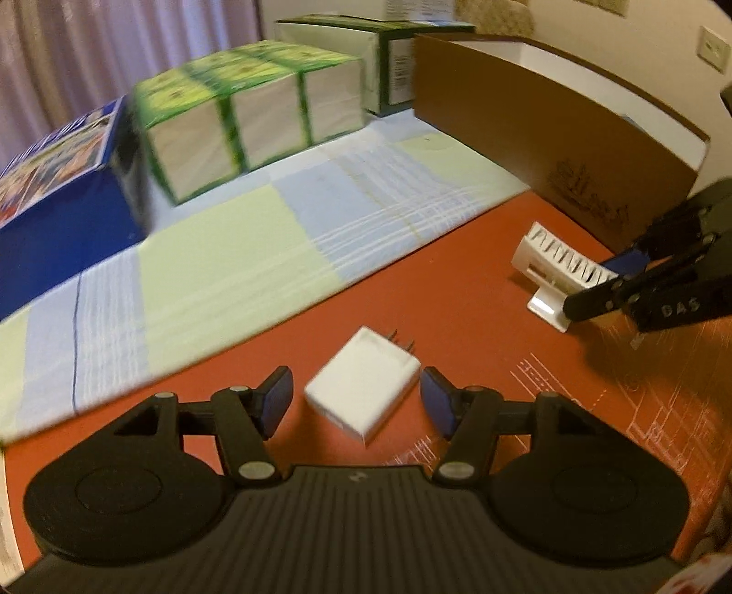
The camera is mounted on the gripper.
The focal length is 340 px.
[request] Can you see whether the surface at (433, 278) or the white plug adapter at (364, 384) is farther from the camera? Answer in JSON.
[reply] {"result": "surface at (433, 278)"}
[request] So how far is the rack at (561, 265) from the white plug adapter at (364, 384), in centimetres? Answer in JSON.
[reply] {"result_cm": 14.2}
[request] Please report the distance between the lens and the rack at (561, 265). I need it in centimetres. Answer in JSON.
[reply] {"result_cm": 18.9}
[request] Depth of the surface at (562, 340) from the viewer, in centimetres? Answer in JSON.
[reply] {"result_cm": 20.5}
